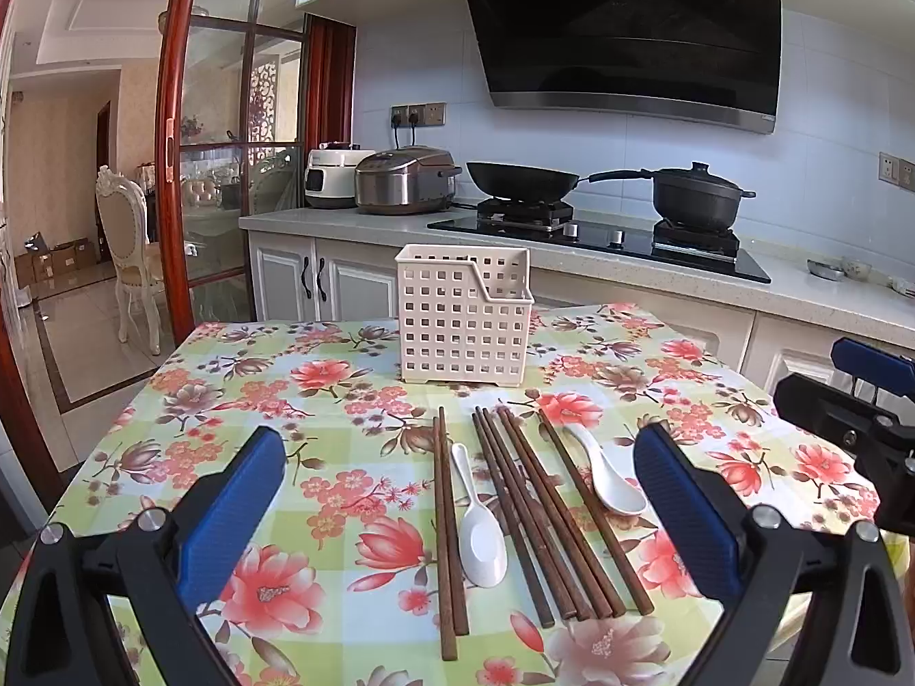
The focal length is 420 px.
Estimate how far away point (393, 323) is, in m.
0.663
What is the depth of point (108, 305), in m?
2.707
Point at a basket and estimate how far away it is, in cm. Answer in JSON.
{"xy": [467, 301], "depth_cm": 44.8}
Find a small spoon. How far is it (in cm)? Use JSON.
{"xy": [482, 548], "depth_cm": 24.7}
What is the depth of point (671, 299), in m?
0.719
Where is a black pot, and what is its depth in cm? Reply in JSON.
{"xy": [694, 199], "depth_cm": 82.0}
